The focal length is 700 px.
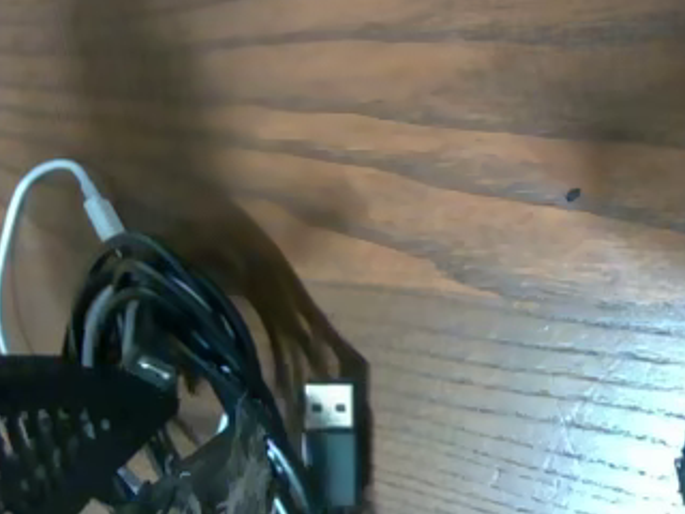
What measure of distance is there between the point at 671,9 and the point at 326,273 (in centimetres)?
10.4

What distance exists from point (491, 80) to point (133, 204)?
14.1 cm

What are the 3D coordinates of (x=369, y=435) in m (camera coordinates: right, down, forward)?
(0.008, 0.046, 0.181)

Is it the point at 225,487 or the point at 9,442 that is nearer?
the point at 225,487

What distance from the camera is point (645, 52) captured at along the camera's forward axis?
117 millimetres

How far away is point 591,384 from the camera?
0.135 m

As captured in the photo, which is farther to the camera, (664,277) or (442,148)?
(442,148)

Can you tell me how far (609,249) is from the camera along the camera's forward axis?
12.8 centimetres

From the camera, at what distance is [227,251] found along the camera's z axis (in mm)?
210

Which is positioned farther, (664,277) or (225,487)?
(664,277)

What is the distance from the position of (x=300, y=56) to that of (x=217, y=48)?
3.4 centimetres

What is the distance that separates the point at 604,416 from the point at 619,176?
0.048 meters

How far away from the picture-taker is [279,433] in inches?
7.33

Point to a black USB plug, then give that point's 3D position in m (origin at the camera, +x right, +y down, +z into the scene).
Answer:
(332, 429), at (-0.002, 0.043, 0.179)

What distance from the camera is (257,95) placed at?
191 mm

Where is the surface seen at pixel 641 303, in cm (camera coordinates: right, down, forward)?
(5.7, 0.9, 12.5)

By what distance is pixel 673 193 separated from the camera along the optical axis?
0.118m

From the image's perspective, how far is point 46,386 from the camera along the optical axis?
0.638 ft
